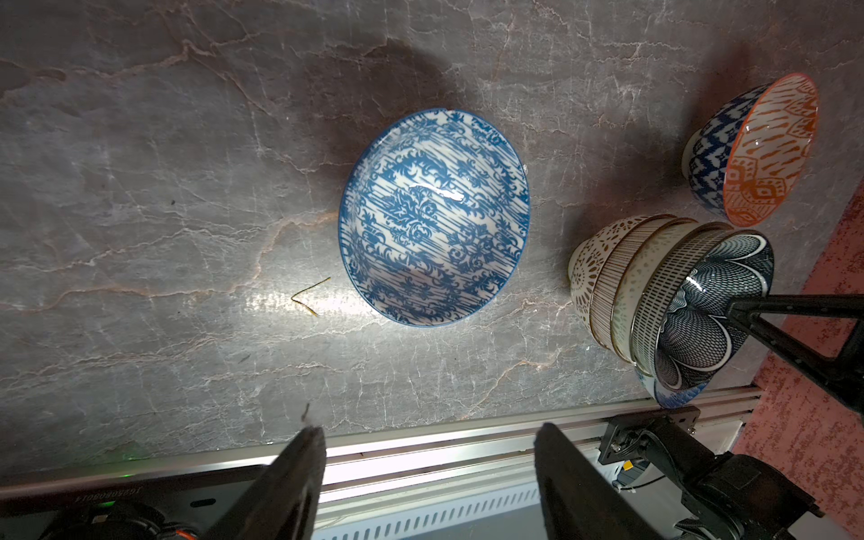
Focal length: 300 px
Quick one: lateral offset from the jaws to the scroll-pattern blue bowl seen at (434, 217) in millimeters? Just the number. Positive means right.
Answer: 5
For the orange-red bowl seen at (766, 150), what's the left/right correction for the gripper in millimeters? Just the number. Use signs: + is right.
Answer: 333
How far in the gripper's pointing direction does the scroll-pattern blue bowl seen at (434, 217) lie beyond the fingertips in millimeters? Just the number.
Answer: 151
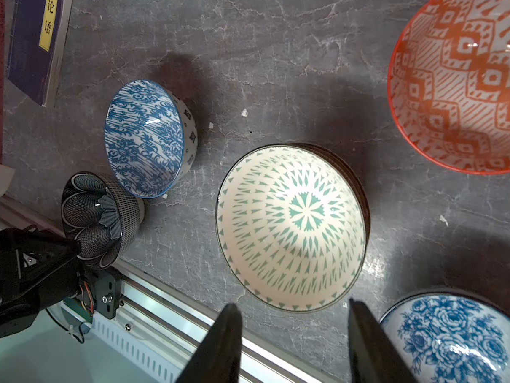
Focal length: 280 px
Quick one: lateral offset from the jaws to the orange-red bowl seen at (500, 72) in millimeters? Just the number. Use signs: + is right.
Answer: 157
For the green-lattice bowl seen at (291, 226), what's the left/right correction for the gripper in millimeters? Just the number. Use signs: + is right.
Answer: -1
How far in the gripper's pointing direction does the orange-red bowl seen at (500, 72) lie beyond the fingertips in millimeters? Just the number.
Answer: 157
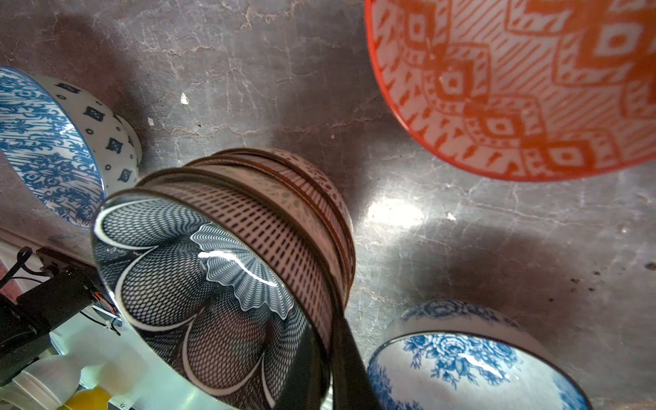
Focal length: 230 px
Quick one: lateral offset from the jaws to the dark flower bowl seen at (199, 284) in millimeters? Just the number. Positive means right.
Answer: -79
How far in the gripper's pointing direction does the dark flower bowl seen at (199, 284) lie beyond the fingertips in millimeters? Just the number.
Answer: 43
